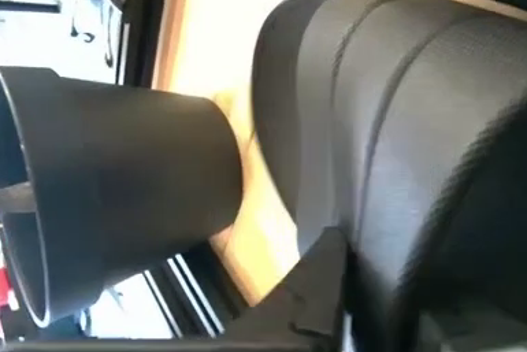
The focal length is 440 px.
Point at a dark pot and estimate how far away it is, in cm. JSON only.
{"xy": [123, 151], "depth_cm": 17.0}
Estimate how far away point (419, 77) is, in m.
0.081
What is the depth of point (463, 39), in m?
0.081
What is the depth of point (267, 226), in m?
0.227
